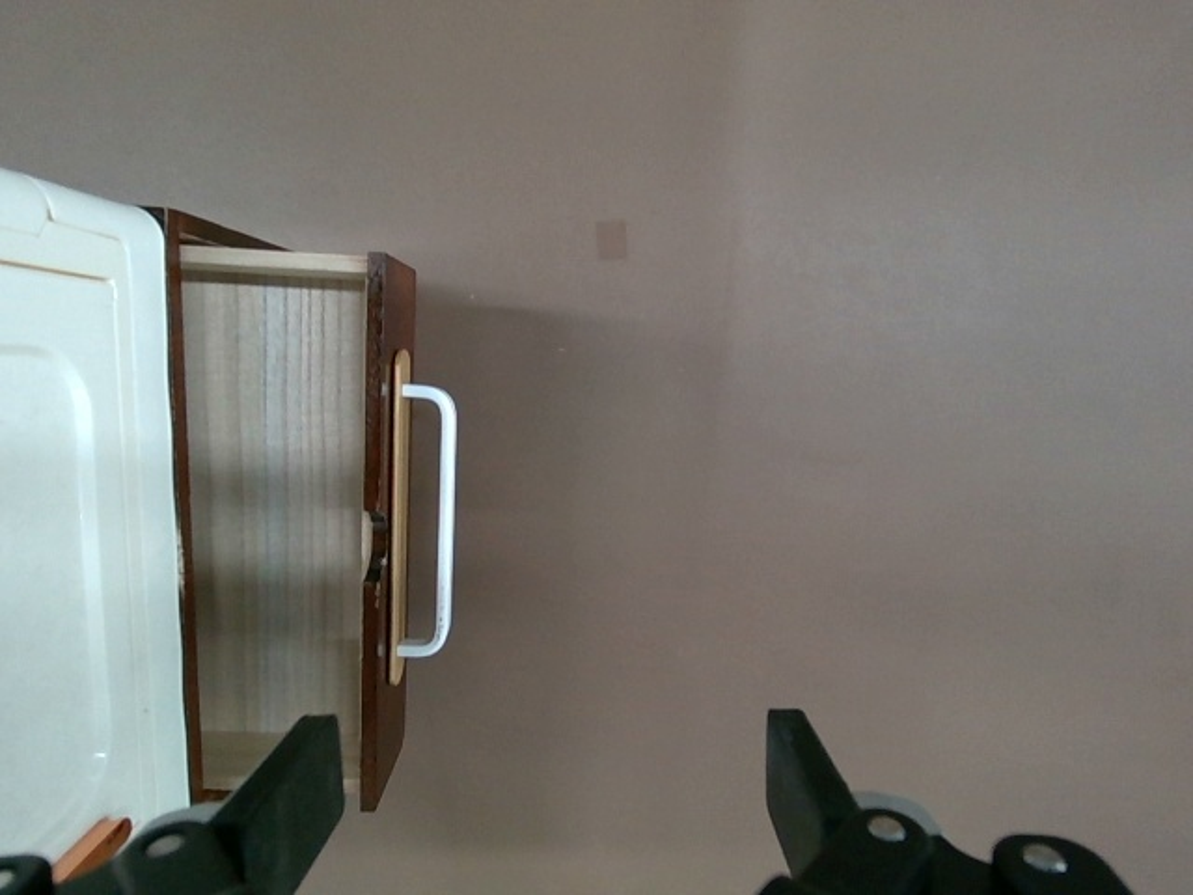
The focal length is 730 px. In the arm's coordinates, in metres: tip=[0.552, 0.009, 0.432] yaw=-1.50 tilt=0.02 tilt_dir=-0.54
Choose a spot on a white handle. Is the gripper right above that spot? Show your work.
White handle: at (424, 392)
Going straight down, the gripper lands at: (577, 444)
Gap right in the image: about -0.088 m
Gap up in the image: about 0.052 m
Image right, in the arm's axes = (cos(yaw), sin(yaw)) = (cos(-1.50), sin(-1.50)) = (0.071, -0.997)
Image up, in the arm's axes = (-sin(yaw), cos(yaw)) = (0.997, 0.071)
Move = gap right * image right + gap up * image up = -0.088 * (0.071, -0.997) + 0.052 * (0.997, 0.071) = (0.046, 0.091) m
New position = tip + move = (0.552, 0.009) + (0.046, 0.091) = (0.598, 0.100) m
Length of the move = sqrt(0.046^2 + 0.091^2) = 0.102 m
Lined up (within 0.02 m)? 0.102 >= 0.02, so no
